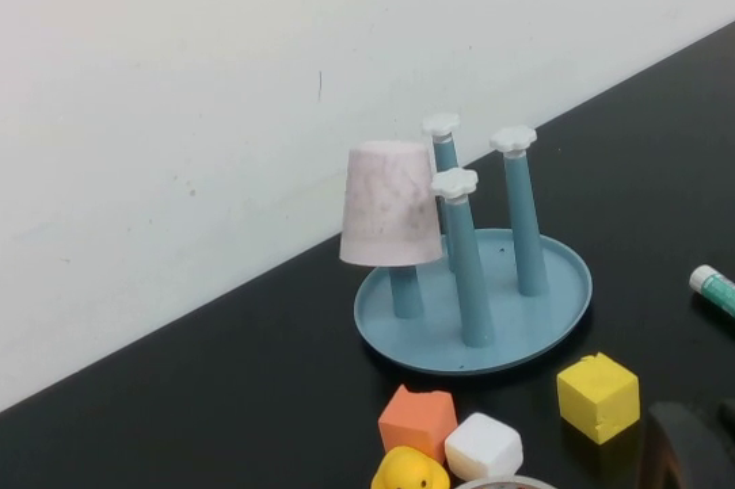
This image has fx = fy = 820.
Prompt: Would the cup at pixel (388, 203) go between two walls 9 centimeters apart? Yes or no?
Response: Yes

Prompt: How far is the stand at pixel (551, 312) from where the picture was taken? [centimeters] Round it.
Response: Approximately 64 centimeters

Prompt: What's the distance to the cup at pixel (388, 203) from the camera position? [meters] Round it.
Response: Approximately 0.59 meters

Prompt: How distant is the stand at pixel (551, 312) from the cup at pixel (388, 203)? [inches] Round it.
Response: Approximately 6 inches

